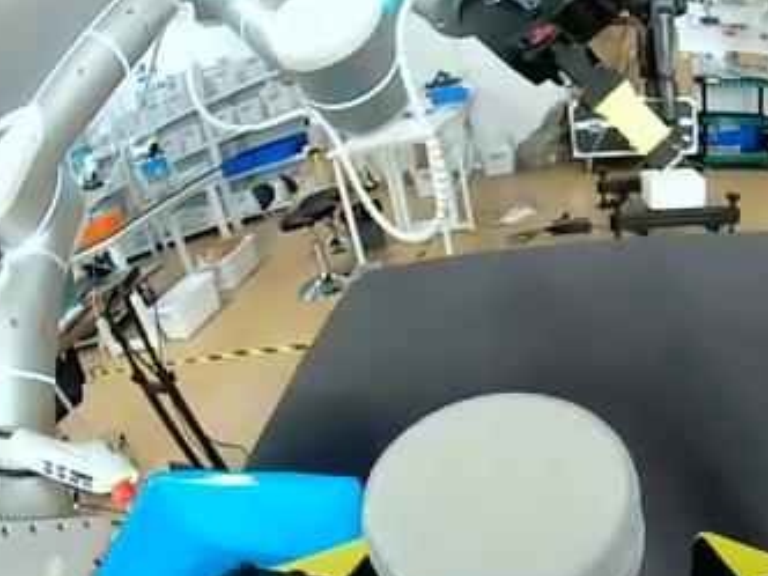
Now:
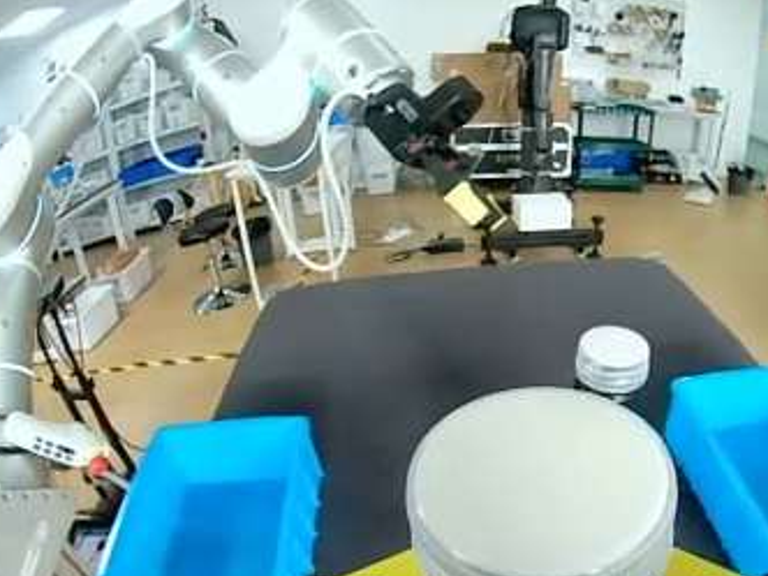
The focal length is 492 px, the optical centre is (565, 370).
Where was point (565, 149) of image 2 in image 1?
[691, 124]
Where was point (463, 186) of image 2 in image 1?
[622, 89]
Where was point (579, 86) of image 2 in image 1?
[699, 59]
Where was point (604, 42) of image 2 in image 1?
[719, 13]
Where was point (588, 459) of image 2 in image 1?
moved
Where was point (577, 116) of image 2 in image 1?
[700, 90]
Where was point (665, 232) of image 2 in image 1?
out of view
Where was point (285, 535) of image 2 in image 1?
out of view
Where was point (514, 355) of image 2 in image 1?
[688, 357]
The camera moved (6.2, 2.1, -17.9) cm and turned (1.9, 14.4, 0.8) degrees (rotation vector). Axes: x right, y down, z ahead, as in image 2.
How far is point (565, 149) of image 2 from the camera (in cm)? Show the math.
Match in image 1: (691, 124)
Lens distortion: too large to triangulate
Depth by eye ≈ 350.4 cm
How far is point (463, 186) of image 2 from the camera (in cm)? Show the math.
Match in image 1: (622, 89)
Lens distortion: too large to triangulate
Depth by eye ≈ 42.8 cm
